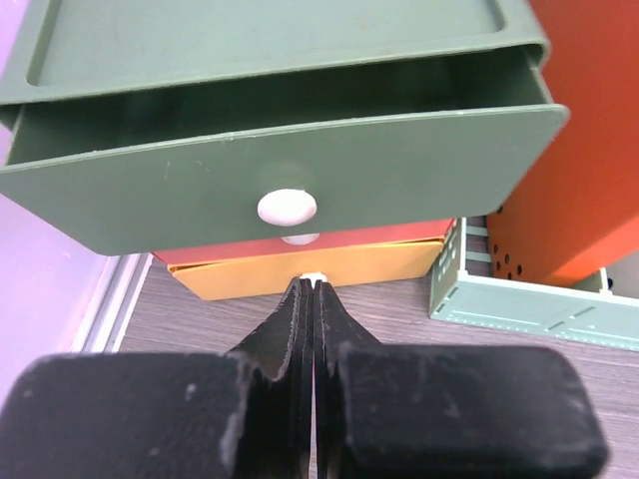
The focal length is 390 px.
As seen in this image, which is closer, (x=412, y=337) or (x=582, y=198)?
(x=582, y=198)

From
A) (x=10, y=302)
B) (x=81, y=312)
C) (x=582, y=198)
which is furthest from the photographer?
(x=81, y=312)

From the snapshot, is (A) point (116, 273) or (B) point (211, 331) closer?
(B) point (211, 331)

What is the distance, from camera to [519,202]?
0.281 meters

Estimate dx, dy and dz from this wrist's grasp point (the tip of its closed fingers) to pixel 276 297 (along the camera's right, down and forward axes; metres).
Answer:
(-0.033, 0.028, 0.176)

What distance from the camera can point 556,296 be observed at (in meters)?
0.228

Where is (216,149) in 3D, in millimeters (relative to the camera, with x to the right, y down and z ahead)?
(-32, -28, 119)

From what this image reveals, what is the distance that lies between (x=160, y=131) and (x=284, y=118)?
66mm

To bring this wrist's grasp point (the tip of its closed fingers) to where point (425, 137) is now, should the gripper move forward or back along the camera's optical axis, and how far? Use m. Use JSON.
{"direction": "back", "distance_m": 0.026}

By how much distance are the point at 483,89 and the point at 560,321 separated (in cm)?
18.2

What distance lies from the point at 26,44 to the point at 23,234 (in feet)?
0.696

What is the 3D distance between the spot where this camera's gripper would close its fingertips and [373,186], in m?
0.045

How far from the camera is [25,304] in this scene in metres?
0.305

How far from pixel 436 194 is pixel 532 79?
0.050 m

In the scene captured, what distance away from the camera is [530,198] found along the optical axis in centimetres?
26.5

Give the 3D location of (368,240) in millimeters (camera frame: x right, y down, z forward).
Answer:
(31, 0, 248)

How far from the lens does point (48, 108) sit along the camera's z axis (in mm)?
148

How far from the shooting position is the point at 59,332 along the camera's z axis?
34.2 centimetres

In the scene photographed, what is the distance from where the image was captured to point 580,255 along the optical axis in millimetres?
210

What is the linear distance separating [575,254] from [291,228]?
0.159 m

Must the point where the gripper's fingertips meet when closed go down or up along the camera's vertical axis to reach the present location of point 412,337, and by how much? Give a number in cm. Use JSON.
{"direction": "down", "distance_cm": 5.6}

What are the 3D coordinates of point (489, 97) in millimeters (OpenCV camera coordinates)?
(69, -59, 159)

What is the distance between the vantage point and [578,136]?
216 millimetres

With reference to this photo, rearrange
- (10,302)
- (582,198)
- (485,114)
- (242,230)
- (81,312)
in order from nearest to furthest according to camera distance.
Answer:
1. (485,114)
2. (242,230)
3. (582,198)
4. (10,302)
5. (81,312)

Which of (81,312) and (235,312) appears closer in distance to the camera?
(235,312)

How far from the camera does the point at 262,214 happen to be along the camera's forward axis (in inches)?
5.66

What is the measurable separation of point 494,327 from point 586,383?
0.237 ft
